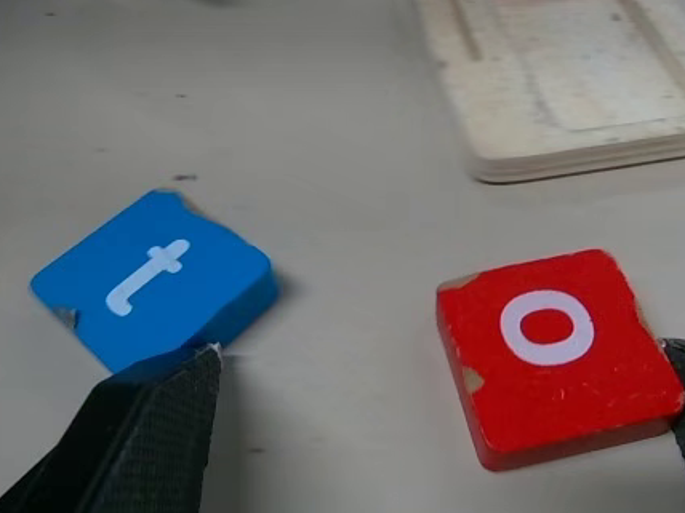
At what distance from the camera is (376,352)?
0.353 ft

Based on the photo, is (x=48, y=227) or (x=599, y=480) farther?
(x=48, y=227)

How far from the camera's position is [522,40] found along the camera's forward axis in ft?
0.50

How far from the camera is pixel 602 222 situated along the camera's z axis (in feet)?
0.39

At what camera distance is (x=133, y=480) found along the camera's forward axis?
6.7 cm

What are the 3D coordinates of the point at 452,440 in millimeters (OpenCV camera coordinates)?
(17, 29, 97)

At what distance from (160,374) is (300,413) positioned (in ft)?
0.10

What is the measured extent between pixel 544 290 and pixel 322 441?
1.71 inches

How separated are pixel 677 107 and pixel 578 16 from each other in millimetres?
38

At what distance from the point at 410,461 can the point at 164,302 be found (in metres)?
0.05

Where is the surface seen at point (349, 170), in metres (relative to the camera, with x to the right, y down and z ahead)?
(0.002, -0.018, 0.135)

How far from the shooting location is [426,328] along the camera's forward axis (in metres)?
0.11

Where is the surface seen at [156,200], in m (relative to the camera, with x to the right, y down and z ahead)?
(-0.035, -0.010, 0.122)

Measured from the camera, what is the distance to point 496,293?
0.332 ft

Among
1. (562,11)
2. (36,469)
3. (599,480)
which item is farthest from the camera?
(562,11)

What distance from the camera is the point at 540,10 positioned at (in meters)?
0.16

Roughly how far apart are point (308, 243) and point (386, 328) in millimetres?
25

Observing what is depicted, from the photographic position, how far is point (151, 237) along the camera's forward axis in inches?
4.58

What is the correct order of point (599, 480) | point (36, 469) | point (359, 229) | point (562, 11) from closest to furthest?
point (36, 469), point (599, 480), point (359, 229), point (562, 11)

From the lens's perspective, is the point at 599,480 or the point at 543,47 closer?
the point at 599,480

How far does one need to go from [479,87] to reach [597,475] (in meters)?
0.09

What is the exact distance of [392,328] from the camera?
0.11m

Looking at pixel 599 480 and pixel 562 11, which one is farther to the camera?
pixel 562 11
